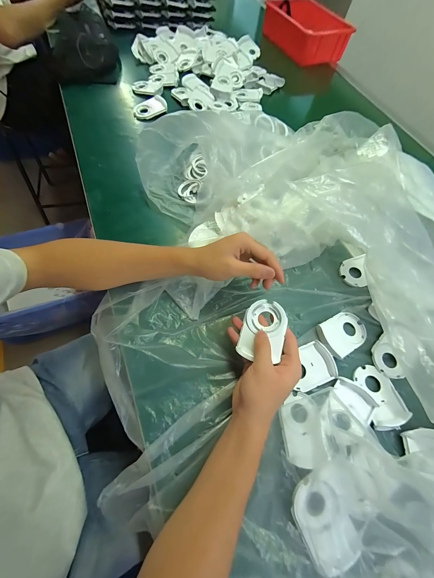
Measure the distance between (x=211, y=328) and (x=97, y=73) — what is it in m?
0.781

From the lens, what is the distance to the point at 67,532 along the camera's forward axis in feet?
1.020

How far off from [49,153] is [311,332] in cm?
192.0

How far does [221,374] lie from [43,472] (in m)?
0.302

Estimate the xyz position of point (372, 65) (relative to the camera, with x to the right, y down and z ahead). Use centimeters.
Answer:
(89.3, -128.7, 132.7)

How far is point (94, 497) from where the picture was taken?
0.393 m

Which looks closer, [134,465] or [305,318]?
[134,465]

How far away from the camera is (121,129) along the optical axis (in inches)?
21.82

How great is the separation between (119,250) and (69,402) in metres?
0.319

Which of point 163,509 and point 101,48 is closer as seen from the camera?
point 163,509

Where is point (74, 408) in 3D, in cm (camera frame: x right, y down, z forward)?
(-27.0, 22.7, 43.7)

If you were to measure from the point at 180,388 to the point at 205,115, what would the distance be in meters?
0.471

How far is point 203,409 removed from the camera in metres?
0.300

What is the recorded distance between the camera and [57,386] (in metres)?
0.438

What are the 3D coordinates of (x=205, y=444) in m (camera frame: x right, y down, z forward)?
(-0.014, 0.192, 0.285)

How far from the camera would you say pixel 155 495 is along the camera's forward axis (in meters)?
0.258

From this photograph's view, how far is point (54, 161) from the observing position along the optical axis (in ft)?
5.036

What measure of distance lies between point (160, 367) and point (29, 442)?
24.9cm

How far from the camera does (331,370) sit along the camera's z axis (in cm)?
34.0

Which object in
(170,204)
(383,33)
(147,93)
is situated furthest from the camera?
(383,33)

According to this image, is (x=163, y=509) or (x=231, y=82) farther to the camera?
(x=231, y=82)

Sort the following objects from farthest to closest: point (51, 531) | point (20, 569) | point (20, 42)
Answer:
point (20, 42) > point (51, 531) > point (20, 569)

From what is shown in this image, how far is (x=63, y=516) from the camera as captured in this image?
321 mm
